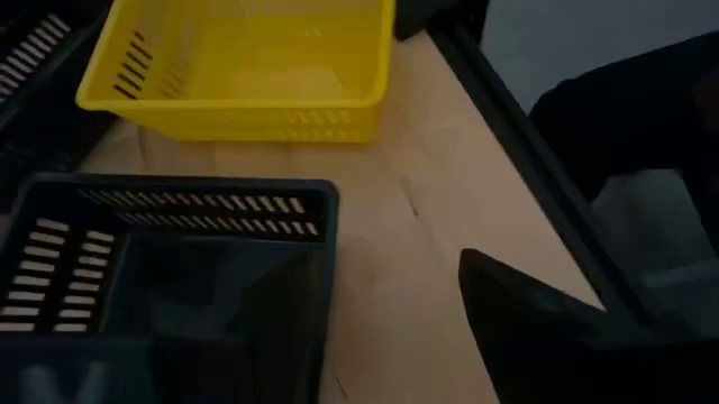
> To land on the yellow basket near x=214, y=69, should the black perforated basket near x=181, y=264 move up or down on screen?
Up.
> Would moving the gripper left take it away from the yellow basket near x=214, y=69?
Nope.
